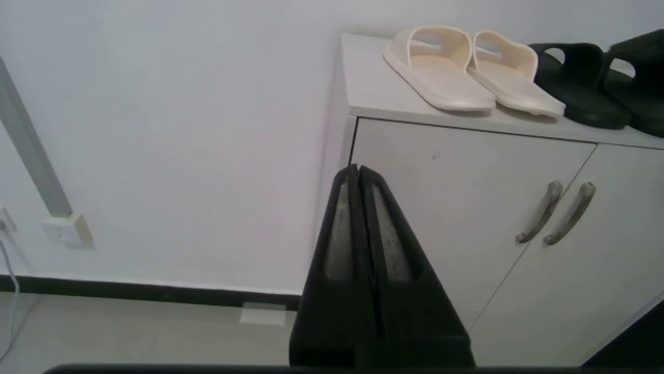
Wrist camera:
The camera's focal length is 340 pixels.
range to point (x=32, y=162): 0.692 m
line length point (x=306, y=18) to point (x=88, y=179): 0.588 m
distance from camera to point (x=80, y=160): 0.709 m
